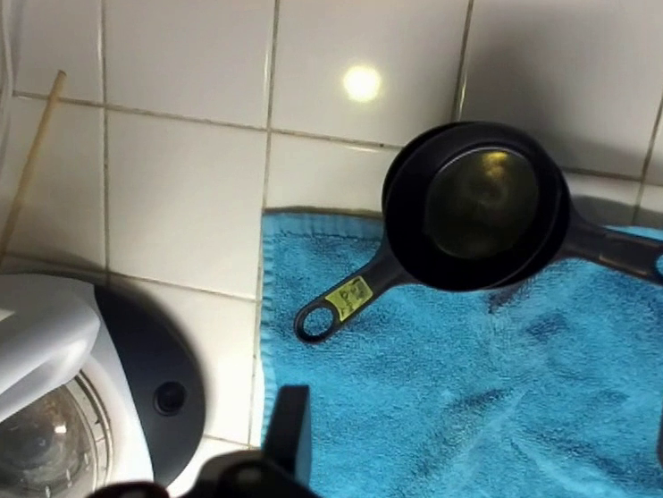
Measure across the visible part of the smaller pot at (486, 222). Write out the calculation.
Real size ≈ 8.8 cm
Edges: (477, 123), (501, 286)
Size in pixels = √((501 − 477)² + (286 − 123)²) = 165 px
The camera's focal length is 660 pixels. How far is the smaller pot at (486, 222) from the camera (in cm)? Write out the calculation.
Distance from the camera = focal length × real size / size in pixels = 660 × 8.8 / 165 = 35.2 cm
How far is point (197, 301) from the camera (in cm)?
45.6
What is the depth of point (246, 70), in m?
0.399
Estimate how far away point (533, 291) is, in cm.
39.2
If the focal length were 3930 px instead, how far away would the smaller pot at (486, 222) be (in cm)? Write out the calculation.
Distance from the camera = focal length × real size / size in pixels = 3930 × 8.8 / 165 = 209.6 cm
